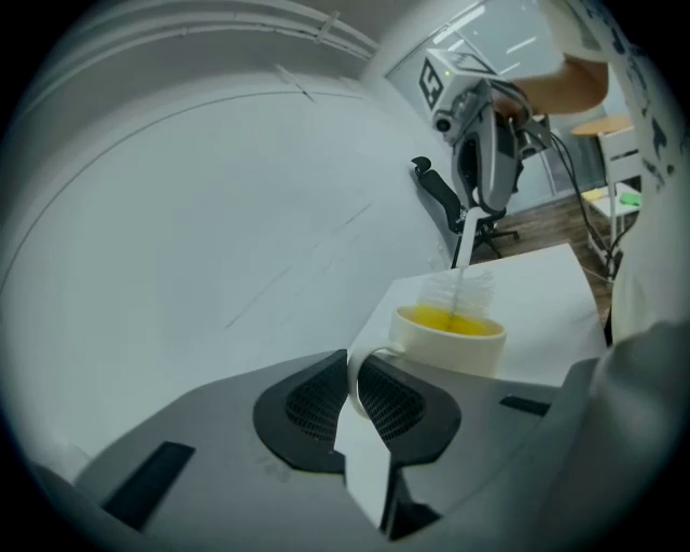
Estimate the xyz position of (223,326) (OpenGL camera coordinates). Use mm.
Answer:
(-439, -187, -476)

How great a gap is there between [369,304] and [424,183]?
4.193ft

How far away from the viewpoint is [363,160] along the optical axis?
1.063 meters

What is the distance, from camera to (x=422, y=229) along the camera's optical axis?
134.2cm

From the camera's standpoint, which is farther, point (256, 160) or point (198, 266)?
point (256, 160)

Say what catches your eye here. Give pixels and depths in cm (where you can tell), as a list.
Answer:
- cup [453, 340]
- black office chair [442, 199]: 136.4 cm
- white bristles [458, 293]

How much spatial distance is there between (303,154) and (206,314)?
89.9cm

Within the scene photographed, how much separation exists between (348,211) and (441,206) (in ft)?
4.968

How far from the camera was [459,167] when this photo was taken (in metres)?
0.157

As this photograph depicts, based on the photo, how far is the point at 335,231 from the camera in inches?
32.07

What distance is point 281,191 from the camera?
0.679 metres

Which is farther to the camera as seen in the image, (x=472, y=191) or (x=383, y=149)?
(x=383, y=149)

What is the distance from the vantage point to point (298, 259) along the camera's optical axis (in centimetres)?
67.9

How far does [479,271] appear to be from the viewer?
15.86 inches

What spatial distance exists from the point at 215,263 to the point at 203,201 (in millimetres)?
262

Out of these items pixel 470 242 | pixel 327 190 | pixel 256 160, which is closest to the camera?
pixel 470 242

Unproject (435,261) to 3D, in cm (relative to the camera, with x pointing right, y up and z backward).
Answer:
(78.9, 10.6, -138.3)

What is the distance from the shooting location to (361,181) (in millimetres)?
998
